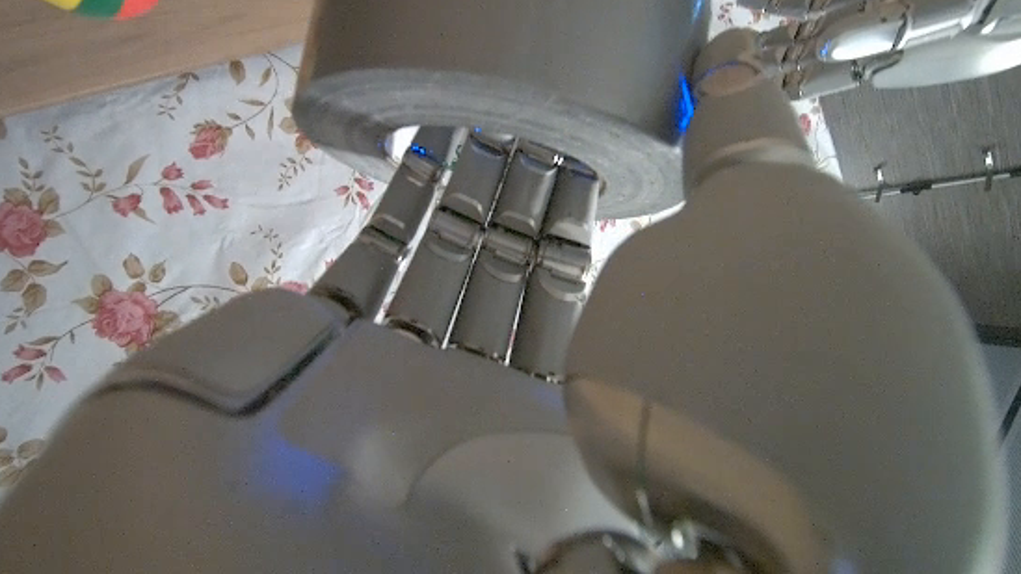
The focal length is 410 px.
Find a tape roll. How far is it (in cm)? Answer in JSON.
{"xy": [512, 15], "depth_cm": 8.0}
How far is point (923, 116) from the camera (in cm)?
151.8
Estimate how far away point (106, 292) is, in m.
0.431
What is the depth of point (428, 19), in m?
0.084
